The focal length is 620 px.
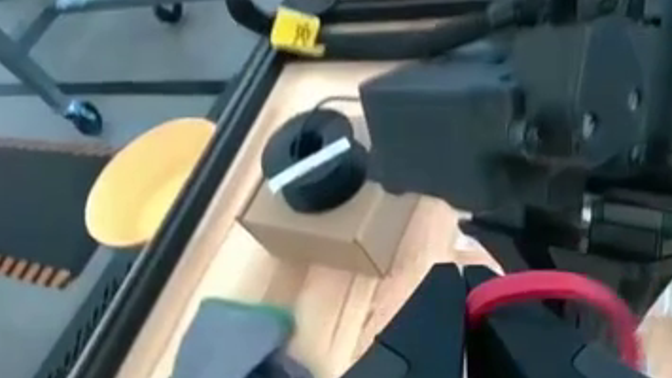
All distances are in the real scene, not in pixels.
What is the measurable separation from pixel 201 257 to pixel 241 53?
1.81 m

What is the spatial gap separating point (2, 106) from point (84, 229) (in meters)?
1.04

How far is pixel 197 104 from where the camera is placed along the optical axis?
2.15 metres

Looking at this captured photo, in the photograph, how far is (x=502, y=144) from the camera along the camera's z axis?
13.1 cm

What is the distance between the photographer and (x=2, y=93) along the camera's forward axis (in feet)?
9.06

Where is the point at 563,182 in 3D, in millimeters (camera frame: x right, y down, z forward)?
(67, -2, 174)

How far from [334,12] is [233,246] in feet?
0.86

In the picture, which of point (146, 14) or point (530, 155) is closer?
point (530, 155)

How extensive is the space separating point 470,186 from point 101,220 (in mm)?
598

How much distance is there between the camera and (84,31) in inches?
111.58

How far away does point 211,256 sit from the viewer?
515 millimetres

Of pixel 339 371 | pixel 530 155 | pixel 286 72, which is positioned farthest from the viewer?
pixel 286 72

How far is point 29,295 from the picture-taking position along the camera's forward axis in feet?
6.20

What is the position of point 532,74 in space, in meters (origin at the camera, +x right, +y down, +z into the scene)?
(0.043, -0.025, 0.129)

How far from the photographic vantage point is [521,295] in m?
0.09

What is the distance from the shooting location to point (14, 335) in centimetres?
181.6

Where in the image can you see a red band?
(546, 286)

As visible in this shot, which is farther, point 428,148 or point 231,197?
point 231,197
